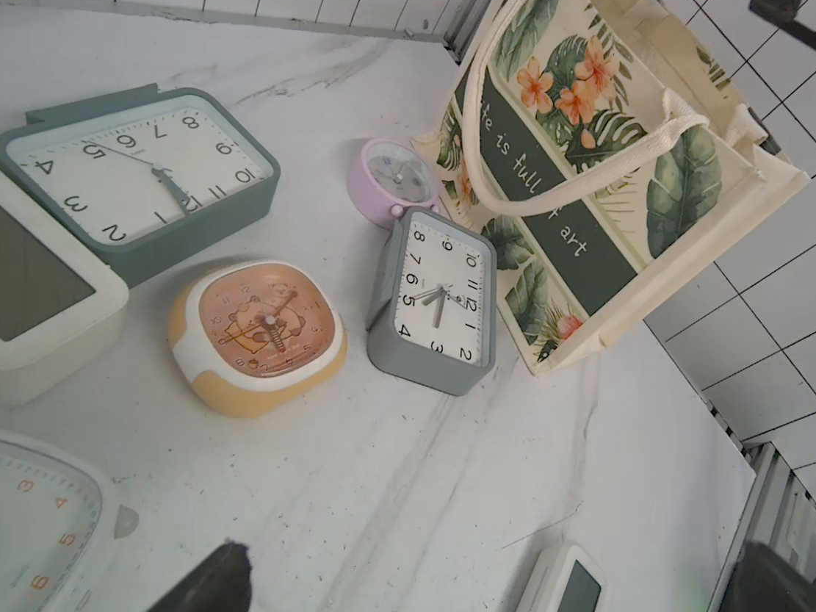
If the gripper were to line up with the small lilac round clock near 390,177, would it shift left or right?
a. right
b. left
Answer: b. left
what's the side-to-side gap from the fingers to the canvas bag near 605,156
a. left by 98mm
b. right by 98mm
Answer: b. right by 98mm
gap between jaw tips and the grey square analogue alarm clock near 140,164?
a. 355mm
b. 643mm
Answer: a. 355mm
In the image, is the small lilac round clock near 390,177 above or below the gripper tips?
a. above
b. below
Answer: a. above
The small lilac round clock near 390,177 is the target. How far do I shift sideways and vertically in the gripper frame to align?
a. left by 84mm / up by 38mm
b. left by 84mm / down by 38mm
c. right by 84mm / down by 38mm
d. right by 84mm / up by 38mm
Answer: b. left by 84mm / down by 38mm
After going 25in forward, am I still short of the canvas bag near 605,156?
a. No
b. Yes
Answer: a. No
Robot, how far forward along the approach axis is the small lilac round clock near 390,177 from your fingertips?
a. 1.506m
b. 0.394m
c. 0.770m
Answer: b. 0.394m
